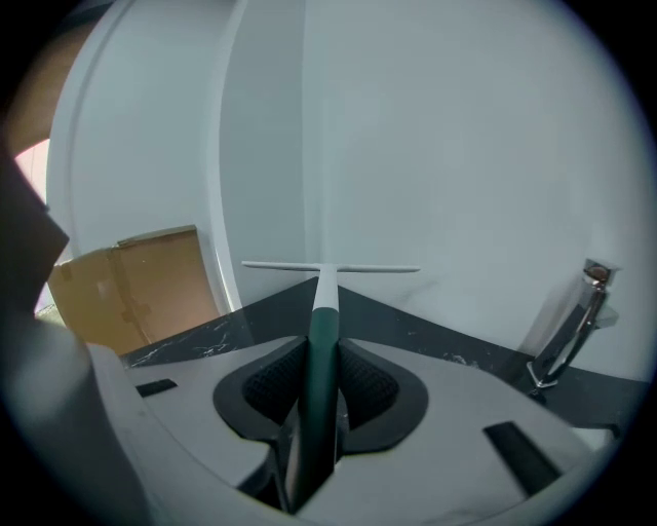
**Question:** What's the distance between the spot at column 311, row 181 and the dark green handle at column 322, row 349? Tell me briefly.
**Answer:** Roughly 30.7 centimetres in a straight line.

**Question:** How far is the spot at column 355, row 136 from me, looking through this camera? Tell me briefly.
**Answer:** It's about 20.3 centimetres away.

